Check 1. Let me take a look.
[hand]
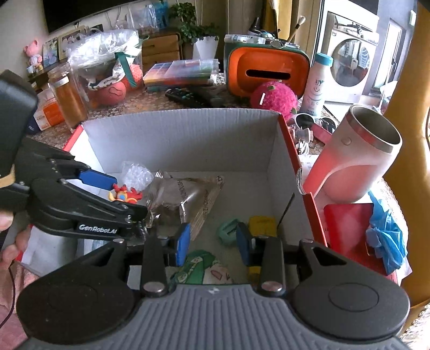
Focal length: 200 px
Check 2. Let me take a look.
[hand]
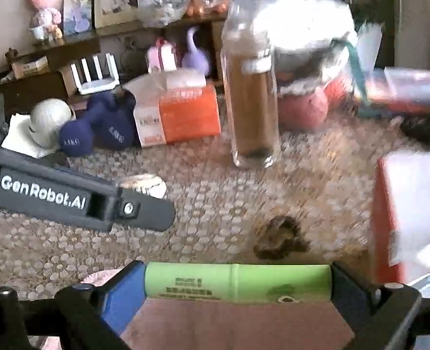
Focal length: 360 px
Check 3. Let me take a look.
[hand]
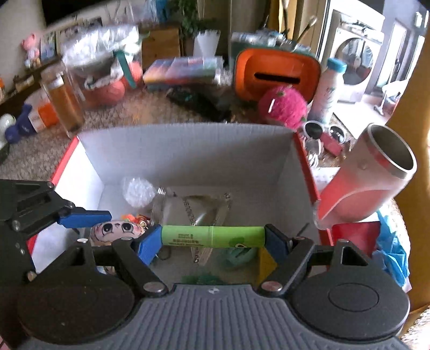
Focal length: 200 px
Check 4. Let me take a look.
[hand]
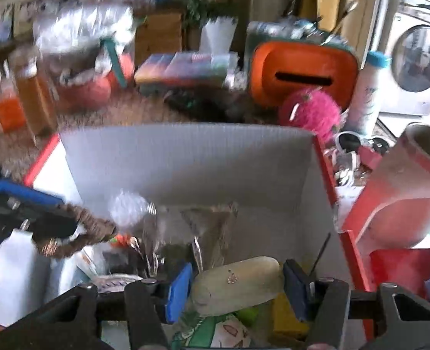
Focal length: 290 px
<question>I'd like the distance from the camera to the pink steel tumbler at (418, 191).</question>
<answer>The range from the camera to the pink steel tumbler at (418, 191) is 8.8 inches.</answer>
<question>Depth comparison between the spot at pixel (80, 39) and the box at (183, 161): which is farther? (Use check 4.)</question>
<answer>Of the spot at pixel (80, 39) and the box at (183, 161), the camera is farther from the spot at pixel (80, 39).</answer>
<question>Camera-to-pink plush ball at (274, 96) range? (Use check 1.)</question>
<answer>The z-distance from the camera to the pink plush ball at (274, 96) is 14.3 inches.</answer>
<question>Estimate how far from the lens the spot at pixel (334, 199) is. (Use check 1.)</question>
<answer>The image puts the spot at pixel (334, 199) at a depth of 10.2 inches.</answer>
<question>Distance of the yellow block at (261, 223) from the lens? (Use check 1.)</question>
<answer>The camera sees the yellow block at (261, 223) at a depth of 9.1 inches.</answer>
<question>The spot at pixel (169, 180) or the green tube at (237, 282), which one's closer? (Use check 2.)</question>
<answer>In the comparison between the green tube at (237, 282) and the spot at pixel (169, 180), the closer to the camera is the green tube at (237, 282).</answer>
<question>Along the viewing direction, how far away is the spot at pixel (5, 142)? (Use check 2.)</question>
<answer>The spot at pixel (5, 142) has a depth from the camera of 23.6 inches.</answer>
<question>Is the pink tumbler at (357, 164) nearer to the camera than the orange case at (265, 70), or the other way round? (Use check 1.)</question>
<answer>Of the orange case at (265, 70) and the pink tumbler at (357, 164), the shallower in depth is the pink tumbler.</answer>
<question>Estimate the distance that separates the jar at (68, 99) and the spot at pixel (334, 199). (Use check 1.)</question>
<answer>The distance of the jar at (68, 99) from the spot at pixel (334, 199) is about 22.3 inches.</answer>
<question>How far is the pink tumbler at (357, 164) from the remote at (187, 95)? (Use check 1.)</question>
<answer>As the crow flies, the pink tumbler at (357, 164) to the remote at (187, 95) is 15.9 inches.</answer>
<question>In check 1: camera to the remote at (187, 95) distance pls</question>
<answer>The z-distance from the camera to the remote at (187, 95) is 18.3 inches.</answer>
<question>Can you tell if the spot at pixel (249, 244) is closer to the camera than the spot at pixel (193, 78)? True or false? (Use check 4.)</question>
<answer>true</answer>
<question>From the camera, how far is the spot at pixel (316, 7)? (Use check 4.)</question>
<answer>The camera sees the spot at pixel (316, 7) at a depth of 47.8 inches.</answer>
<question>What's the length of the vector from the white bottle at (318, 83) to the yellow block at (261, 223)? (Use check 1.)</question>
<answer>The yellow block at (261, 223) lies at a distance from the white bottle at (318, 83) of about 13.0 inches.</answer>
